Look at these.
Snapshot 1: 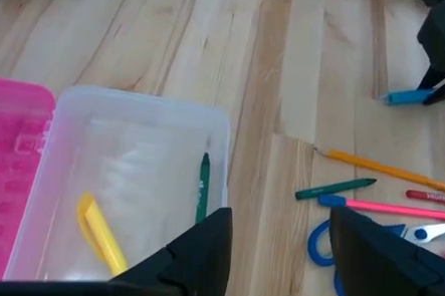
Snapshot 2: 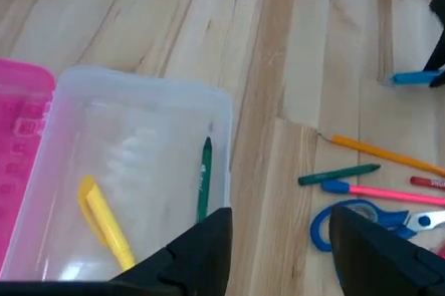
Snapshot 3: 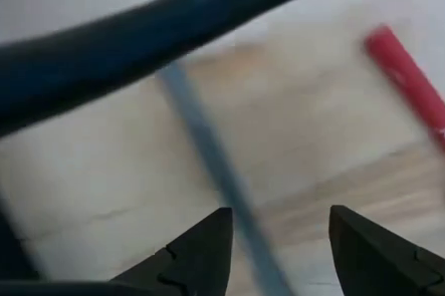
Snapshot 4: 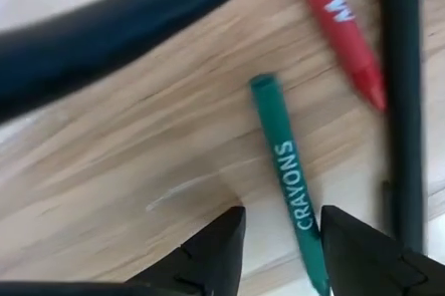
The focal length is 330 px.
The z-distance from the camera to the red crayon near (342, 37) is 8.5 cm.
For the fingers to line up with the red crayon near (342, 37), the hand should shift 1.3 cm right.
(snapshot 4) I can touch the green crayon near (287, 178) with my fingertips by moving 0.0 cm right, 1.8 cm up and 0.5 cm back.
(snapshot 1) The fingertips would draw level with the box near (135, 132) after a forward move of 17.8 cm.
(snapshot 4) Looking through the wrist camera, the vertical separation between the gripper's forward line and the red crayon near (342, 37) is 5.8 cm up.
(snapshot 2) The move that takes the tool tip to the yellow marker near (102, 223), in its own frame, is 12.0 cm left, 6.5 cm down and 11.1 cm forward.
